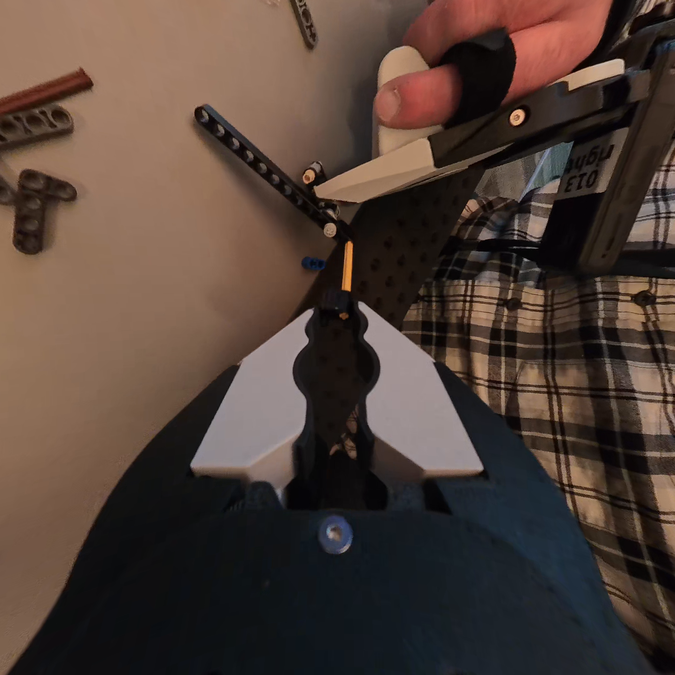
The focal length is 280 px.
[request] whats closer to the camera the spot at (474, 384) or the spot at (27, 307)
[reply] The spot at (27, 307).
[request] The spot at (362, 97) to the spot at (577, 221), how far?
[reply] 6.3 in.
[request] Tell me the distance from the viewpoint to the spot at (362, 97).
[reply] 7.7 in.
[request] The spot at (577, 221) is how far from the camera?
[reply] 6.6 in.
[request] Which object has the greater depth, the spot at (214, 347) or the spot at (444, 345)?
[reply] The spot at (444, 345).
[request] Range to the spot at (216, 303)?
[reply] 6.6 in.
